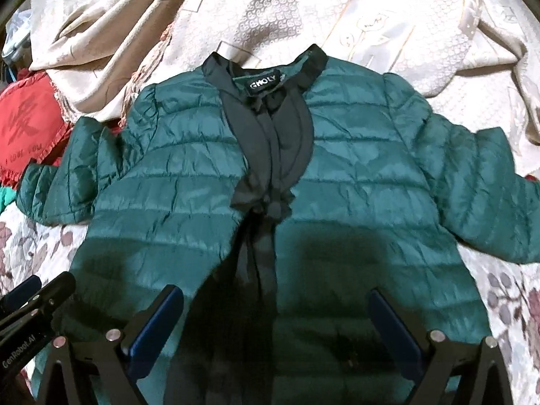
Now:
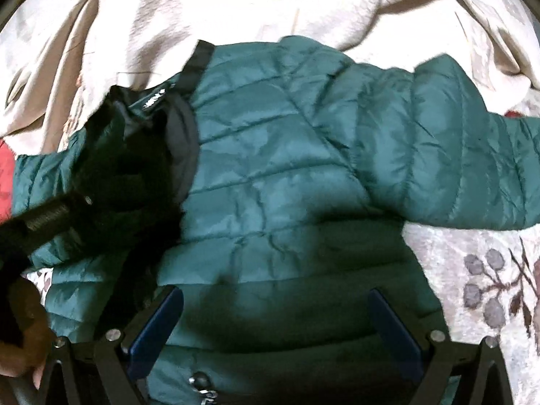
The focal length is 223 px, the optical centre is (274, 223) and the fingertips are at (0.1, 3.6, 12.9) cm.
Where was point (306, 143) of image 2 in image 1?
[407, 167]
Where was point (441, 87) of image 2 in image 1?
[495, 153]
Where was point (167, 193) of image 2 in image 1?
[277, 174]
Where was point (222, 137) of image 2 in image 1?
[335, 140]
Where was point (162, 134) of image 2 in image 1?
[273, 118]
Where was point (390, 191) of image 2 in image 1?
[456, 217]
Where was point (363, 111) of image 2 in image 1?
[447, 156]
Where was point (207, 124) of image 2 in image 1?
[321, 123]
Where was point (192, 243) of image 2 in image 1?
[305, 224]
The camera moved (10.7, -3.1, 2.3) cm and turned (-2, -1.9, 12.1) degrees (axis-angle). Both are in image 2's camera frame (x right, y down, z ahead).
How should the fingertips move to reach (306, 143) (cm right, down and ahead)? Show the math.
Match in image 1: (407, 167)
Lens distortion: too large to triangulate
Depth by eye ≈ 17.4 cm
Right of the camera ≈ 2.7 cm
Down from the camera ≈ -6.6 cm
From the fingertips = (right, down, depth) - fingertips = (2.7, -6.6, 17.4) - (0.1, 3.6, 12.9) = (2.6, -10.2, 4.5) cm
Between the fingers? no
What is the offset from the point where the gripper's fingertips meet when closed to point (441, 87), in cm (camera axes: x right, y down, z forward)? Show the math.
Match in image 1: (495, 153)
Lens distortion: too large to triangulate
Depth by eye ≈ 11.8 cm
Right of the camera ≈ 13.8 cm
Down from the camera ≈ -11.2 cm
From the fingertips = (right, down, depth) - fingertips = (13.8, -11.2, 11.8) - (0.1, 3.6, 12.9) = (13.7, -14.8, -1.1) cm
Between the fingers? no
